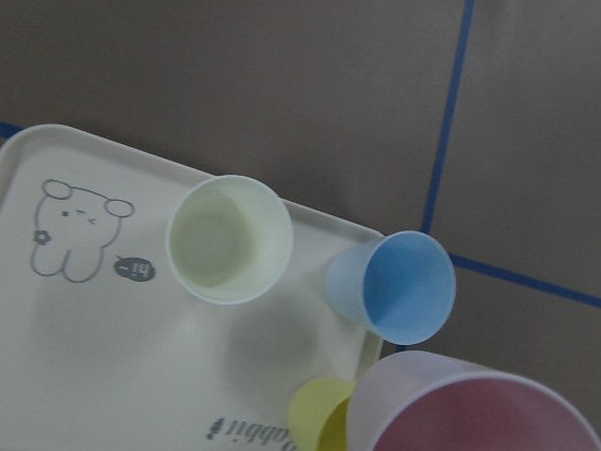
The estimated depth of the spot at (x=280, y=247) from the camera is 0.348 metres.
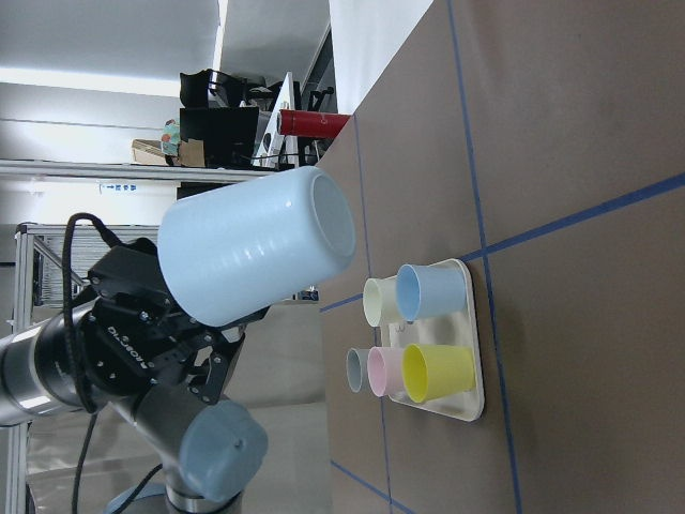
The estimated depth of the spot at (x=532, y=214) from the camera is 0.553 metres.
